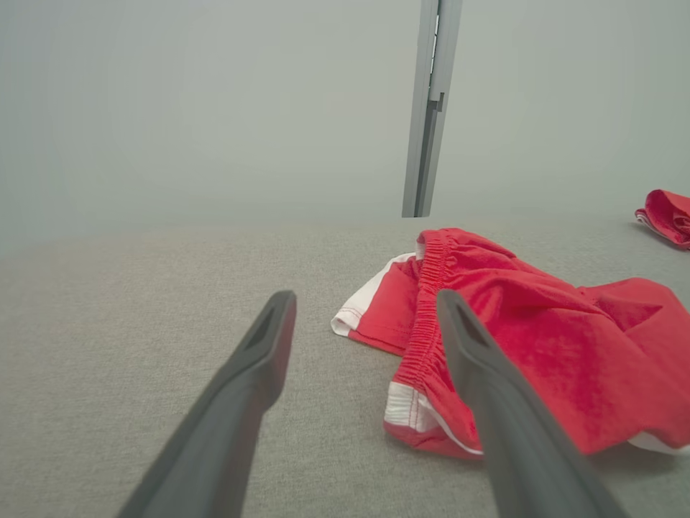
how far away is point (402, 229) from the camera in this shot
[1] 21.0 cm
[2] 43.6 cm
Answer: 2
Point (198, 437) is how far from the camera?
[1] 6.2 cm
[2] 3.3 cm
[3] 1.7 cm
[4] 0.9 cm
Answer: 1
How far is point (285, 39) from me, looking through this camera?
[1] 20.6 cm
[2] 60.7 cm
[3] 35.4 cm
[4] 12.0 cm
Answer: 2
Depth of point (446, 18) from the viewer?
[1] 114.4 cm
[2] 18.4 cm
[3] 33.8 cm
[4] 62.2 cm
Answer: 4
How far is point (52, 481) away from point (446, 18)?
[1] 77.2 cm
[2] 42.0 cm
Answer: 1
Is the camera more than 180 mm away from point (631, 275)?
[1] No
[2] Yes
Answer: 2
